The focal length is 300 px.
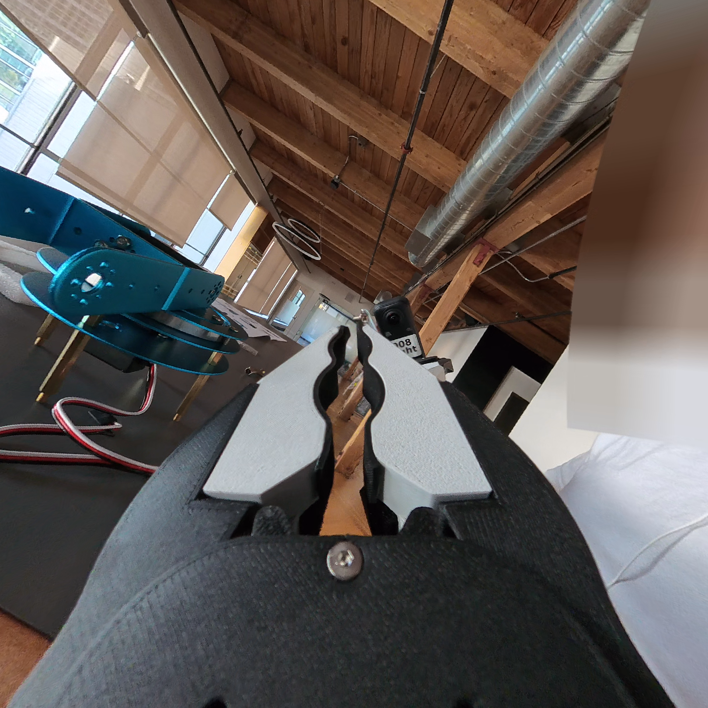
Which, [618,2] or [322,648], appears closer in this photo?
[322,648]

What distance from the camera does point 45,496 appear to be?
112 mm

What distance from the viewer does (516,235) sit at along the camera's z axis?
2701 mm

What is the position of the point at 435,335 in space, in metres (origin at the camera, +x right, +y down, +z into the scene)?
(0.861, -0.201, 3.147)

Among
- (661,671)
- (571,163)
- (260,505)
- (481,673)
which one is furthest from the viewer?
(571,163)

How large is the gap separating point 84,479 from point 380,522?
157 mm

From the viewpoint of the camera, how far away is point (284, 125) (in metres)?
4.173

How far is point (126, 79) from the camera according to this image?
3217 millimetres

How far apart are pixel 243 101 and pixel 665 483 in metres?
5.629

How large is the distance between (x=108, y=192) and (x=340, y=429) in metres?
4.493

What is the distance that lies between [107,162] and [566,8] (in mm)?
4550

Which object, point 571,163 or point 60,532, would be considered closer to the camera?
point 60,532

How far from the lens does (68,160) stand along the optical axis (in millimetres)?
3205

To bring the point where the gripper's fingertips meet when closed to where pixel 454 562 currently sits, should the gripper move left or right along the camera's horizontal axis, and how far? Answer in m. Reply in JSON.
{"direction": "right", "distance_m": 0.017}

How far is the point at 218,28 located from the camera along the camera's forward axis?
2956mm

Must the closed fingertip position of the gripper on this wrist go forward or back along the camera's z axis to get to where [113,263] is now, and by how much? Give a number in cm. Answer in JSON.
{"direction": "back", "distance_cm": 5.4}

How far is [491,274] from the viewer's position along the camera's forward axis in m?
4.328

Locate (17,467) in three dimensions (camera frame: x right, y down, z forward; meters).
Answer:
(-0.131, 0.044, 0.116)

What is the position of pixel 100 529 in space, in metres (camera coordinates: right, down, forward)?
(-0.097, 0.067, 0.113)

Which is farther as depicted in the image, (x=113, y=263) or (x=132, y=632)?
(x=113, y=263)

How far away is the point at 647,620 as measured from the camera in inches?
7.71

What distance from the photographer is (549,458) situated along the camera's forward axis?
2.540 metres

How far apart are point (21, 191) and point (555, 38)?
82.24 inches

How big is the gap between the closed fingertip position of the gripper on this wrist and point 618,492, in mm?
363

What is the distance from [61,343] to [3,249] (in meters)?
0.164

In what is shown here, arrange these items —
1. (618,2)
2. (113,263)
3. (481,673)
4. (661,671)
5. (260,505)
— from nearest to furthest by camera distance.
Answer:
(481,673) < (260,505) < (113,263) < (661,671) < (618,2)

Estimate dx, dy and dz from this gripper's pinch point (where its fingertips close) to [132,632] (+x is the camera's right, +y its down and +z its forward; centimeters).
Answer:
(-3.1, 5.4, -11.0)
